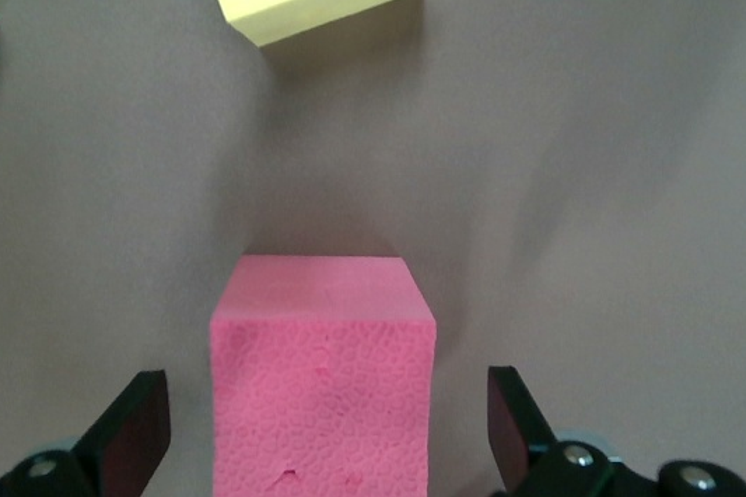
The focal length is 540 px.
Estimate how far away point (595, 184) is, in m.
0.200
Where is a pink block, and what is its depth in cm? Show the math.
Location: (325, 339)
Opposite edges: (213, 385), (430, 385)
Size in pixels = 430 - 213 = 217 px
Real size ~ 5.5 cm
Distance = focal length * real size / size in pixels = 540 * 5.5 / 217 = 13.7 cm
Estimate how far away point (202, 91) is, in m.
0.185
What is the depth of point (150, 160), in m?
0.187
